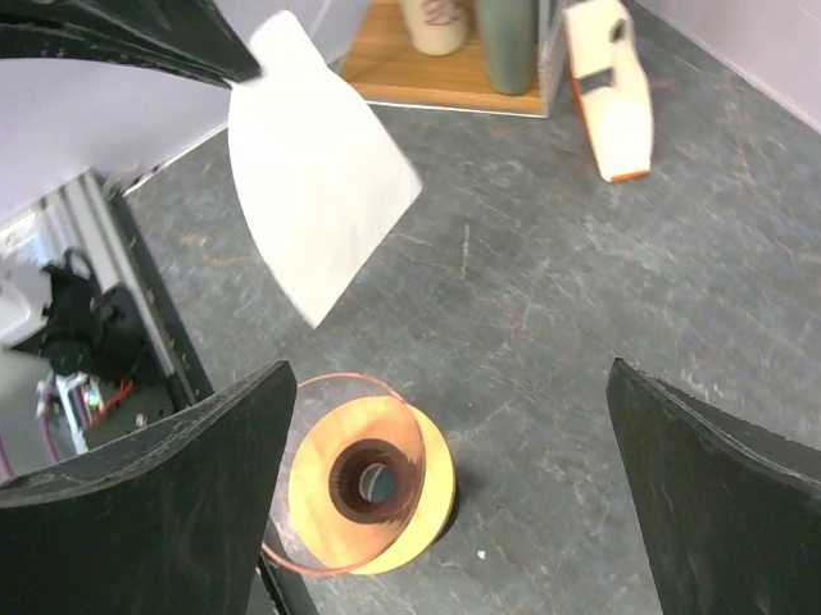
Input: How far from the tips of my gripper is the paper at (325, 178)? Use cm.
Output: Distance from the fingertips to the paper: 16.4 cm.
